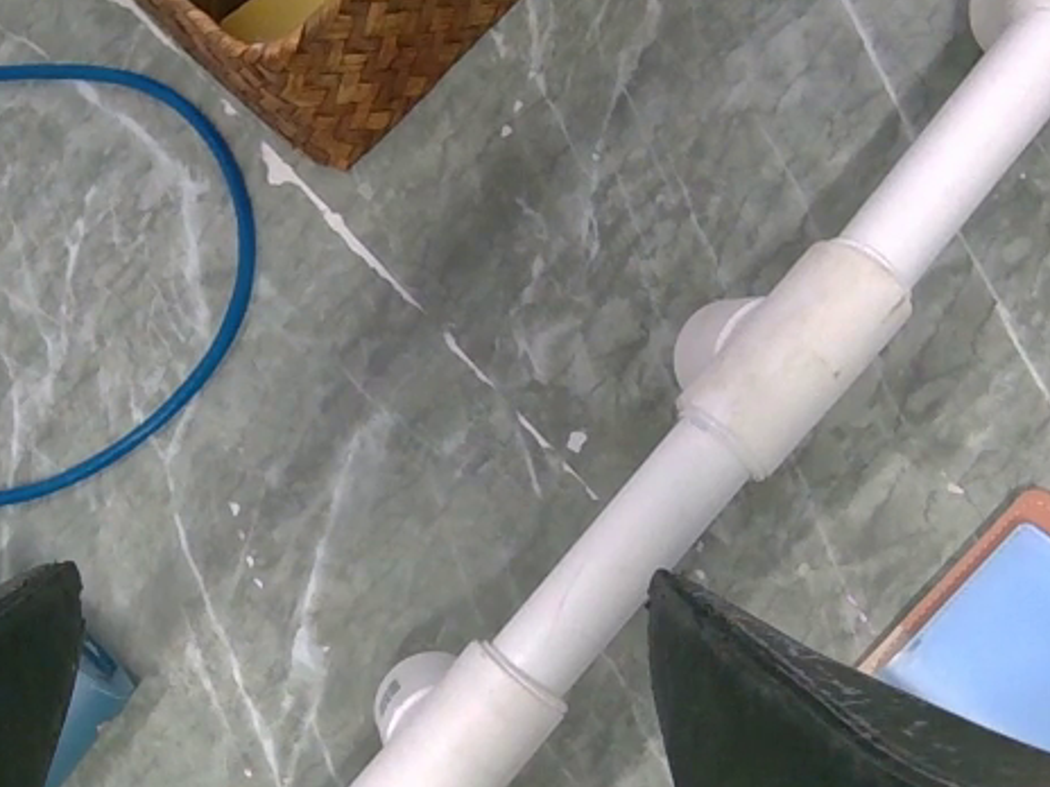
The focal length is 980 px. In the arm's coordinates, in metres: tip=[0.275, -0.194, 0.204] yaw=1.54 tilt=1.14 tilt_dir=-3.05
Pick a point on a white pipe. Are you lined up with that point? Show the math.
White pipe: at (779, 356)
Where the gripper would land if lowered vertically: (497, 644)
Offset right in the image ≈ 0.080 m
Offset up in the image ≈ 0.075 m
Image right, in the arm's axes = (cos(yaw), sin(yaw)) = (cos(1.54), sin(1.54)) = (0.031, 1.000)
Image up, in the arm's axes = (-sin(yaw), cos(yaw)) = (-1.000, 0.031)
Move = offset right × image right + offset up × image up = 0.080 × (0.031, 1.000) + 0.075 × (-1.000, 0.031) = (-0.073, 0.082) m
Target = tip + move = (0.275, -0.194) + (-0.073, 0.082) = (0.202, -0.112) m
Distance to move = √((-0.073)² + 0.082²) = 0.110 m
Lined up (within 0.02 m)? 0.110 ≥ 0.02, so no
